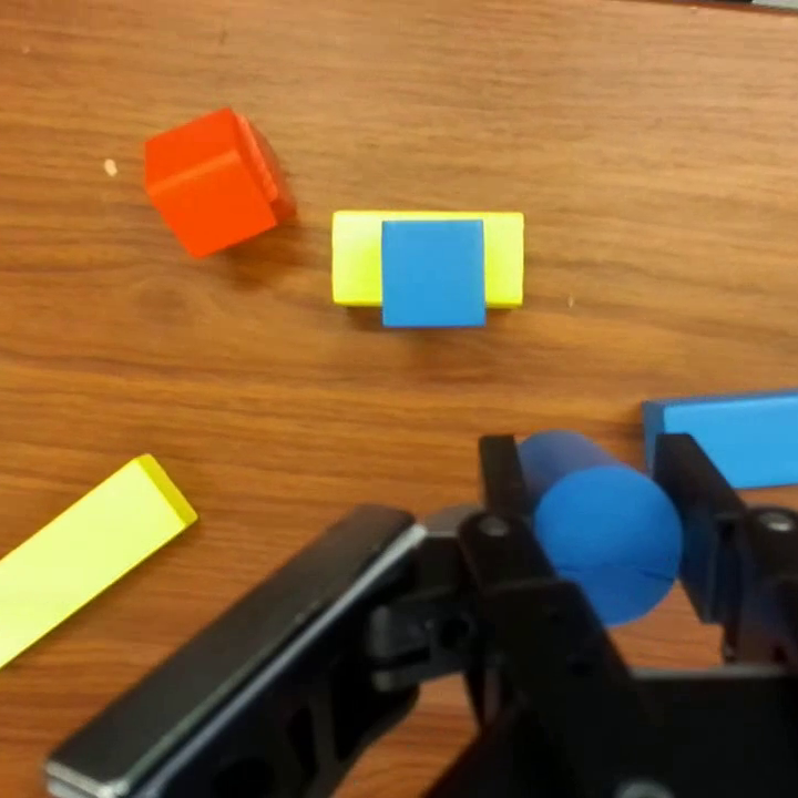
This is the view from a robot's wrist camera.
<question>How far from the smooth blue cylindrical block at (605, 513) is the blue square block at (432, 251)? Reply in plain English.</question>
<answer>In the real scene, the blue square block at (432, 251) and the smooth blue cylindrical block at (605, 513) are separated by 0.114 metres, point to point.</answer>
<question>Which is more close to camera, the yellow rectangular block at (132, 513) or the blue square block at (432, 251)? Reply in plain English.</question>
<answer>The nearer to the camera, of the yellow rectangular block at (132, 513) and the blue square block at (432, 251), is the blue square block.</answer>
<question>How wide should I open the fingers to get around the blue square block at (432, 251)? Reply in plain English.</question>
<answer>The breadth of the blue square block at (432, 251) is about 0.030 metres.</answer>
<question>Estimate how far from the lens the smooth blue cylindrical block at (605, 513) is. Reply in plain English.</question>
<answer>The range from the camera to the smooth blue cylindrical block at (605, 513) is 0.147 metres.</answer>
